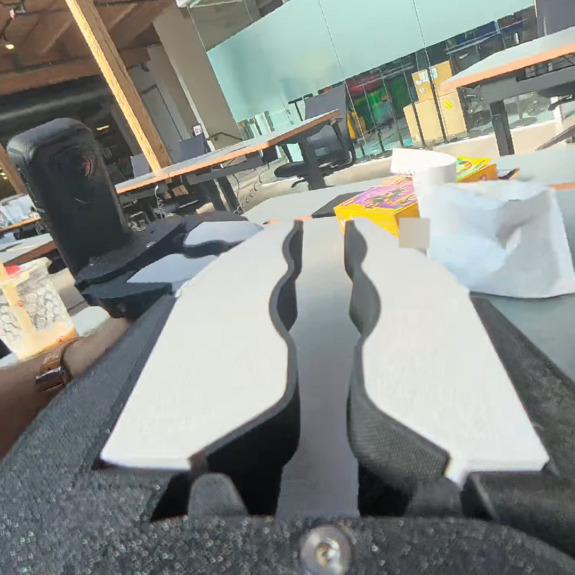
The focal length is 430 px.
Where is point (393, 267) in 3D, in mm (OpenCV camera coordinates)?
(26, -5, 102)

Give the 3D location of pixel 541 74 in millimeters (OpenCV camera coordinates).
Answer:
(981, -820, 1507)

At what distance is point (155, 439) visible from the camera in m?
0.069

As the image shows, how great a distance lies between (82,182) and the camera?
27.0cm

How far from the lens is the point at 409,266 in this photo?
0.102 m

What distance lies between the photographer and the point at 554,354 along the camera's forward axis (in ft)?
0.823

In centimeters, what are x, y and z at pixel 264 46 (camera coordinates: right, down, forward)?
(-23.5, -278.3, 477.9)

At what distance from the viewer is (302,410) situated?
305mm

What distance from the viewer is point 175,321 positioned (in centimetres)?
9.0

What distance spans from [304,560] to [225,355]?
0.124 feet

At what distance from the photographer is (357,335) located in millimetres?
358

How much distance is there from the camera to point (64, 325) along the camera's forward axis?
21.64 inches

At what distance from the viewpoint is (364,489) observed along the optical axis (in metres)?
0.229

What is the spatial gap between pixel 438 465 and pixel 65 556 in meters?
0.050
